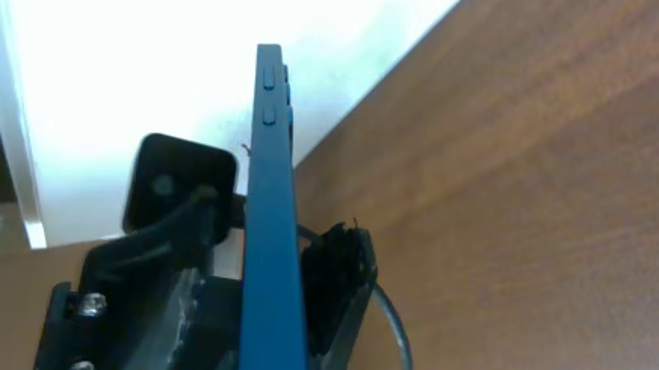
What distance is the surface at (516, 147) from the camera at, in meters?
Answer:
Roughly 0.423 meters.
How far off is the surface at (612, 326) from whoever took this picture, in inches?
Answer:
Close to 14.4 inches.
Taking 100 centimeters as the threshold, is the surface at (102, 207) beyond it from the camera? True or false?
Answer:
False
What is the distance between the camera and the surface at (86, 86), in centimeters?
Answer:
I'd estimate 42.5 centimeters.
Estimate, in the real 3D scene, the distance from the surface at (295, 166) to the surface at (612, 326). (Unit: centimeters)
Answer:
Looks like 48.5 centimeters.
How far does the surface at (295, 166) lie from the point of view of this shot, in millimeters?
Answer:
Roughly 758 millimeters.
